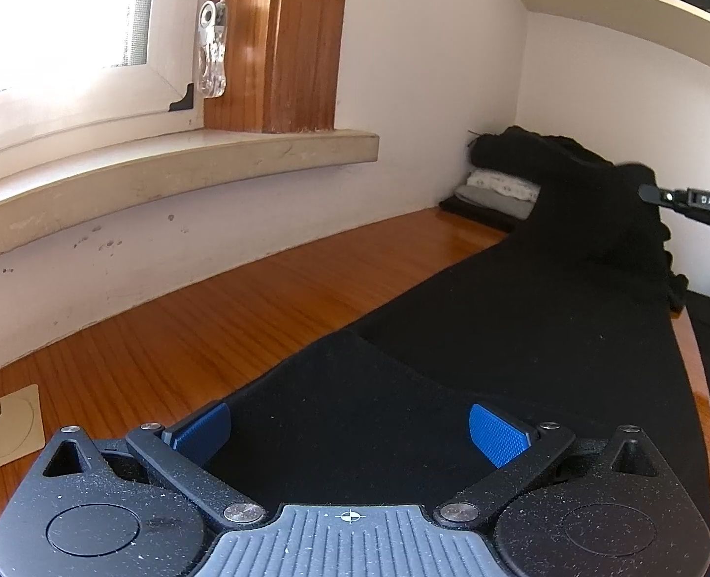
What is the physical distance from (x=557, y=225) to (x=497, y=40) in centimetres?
36.8

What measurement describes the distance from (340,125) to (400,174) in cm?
13.3

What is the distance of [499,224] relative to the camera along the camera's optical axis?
1.666ft

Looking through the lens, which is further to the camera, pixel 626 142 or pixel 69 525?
pixel 626 142

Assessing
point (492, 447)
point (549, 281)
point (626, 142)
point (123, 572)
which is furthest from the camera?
point (626, 142)

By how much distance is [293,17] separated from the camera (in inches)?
9.40

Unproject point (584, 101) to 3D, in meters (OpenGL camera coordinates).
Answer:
(0.481, 0.404, -0.597)

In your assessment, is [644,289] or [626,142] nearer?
[644,289]

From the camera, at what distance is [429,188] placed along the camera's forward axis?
0.53 m

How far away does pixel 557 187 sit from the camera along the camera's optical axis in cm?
50.6

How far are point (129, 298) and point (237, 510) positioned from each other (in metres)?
0.24

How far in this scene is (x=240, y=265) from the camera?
0.32 metres

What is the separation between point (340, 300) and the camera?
28.8 cm

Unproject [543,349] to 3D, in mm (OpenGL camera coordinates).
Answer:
(138, -43, -243)

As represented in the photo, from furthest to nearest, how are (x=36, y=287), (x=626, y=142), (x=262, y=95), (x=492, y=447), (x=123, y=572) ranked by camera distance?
(x=626, y=142), (x=262, y=95), (x=36, y=287), (x=492, y=447), (x=123, y=572)

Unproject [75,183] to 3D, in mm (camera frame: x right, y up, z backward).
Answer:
(-150, 60, -152)

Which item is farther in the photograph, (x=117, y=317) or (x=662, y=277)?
(x=662, y=277)

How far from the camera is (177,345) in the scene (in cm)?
21.7

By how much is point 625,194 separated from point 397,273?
415mm

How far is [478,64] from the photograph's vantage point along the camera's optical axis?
51.1 centimetres

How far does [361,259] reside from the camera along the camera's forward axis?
35.8 cm

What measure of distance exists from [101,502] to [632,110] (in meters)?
0.89

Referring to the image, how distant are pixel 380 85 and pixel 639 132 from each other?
23.37 inches
